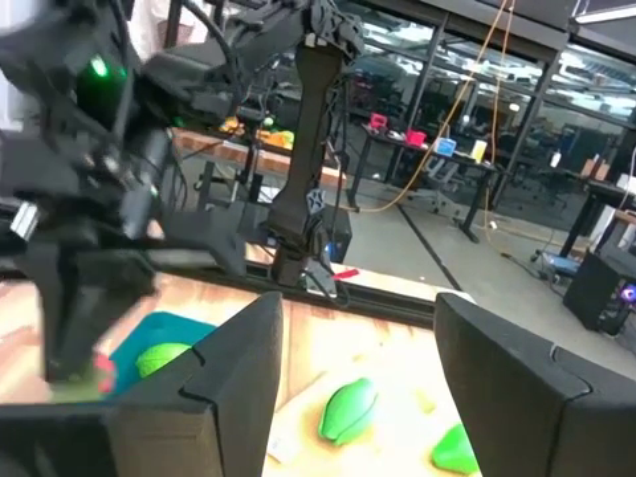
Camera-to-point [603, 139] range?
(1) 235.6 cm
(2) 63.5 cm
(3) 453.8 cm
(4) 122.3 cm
3
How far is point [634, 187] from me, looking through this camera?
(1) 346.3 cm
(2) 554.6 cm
1
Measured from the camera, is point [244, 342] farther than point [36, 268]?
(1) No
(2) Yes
1
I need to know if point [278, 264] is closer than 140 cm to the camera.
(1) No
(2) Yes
2
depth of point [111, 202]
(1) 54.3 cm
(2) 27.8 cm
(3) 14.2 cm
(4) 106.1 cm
2
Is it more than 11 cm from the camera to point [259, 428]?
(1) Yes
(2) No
2
